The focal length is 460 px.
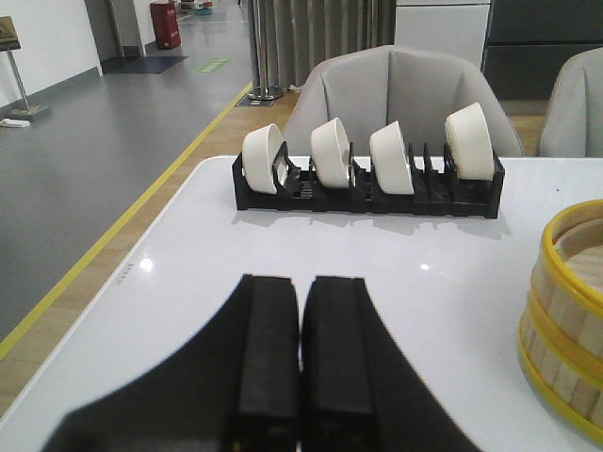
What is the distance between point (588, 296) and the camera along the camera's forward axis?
354 millimetres

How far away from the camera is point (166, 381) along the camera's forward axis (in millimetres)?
73

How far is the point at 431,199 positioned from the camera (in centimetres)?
70.5

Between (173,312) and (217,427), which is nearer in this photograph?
(217,427)

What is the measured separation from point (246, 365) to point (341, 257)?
549 mm

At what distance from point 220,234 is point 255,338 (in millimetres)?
611

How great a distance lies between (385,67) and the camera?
102.1cm

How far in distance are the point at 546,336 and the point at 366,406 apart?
0.397m

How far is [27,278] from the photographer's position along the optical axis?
1971 millimetres

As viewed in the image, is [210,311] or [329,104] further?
[329,104]

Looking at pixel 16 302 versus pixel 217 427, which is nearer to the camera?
pixel 217 427

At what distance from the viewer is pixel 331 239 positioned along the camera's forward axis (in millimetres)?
664

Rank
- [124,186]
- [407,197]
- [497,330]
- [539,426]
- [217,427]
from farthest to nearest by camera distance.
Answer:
[124,186]
[407,197]
[497,330]
[539,426]
[217,427]

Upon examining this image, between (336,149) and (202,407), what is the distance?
25.32 inches

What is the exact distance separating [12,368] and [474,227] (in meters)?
1.559

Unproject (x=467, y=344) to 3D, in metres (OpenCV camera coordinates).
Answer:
(0.172, 0.144, 0.482)

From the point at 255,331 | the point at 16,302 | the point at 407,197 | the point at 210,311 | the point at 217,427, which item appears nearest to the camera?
the point at 217,427

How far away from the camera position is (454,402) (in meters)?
0.423

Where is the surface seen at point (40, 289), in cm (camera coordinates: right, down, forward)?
(-106.7, 34.3, 189.7)

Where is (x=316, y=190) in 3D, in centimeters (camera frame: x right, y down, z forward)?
(2.2, -2.3, 74.1)

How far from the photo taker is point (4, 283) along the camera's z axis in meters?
1.937

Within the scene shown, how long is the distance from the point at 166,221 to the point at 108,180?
2280mm

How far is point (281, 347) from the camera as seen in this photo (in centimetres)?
8.7
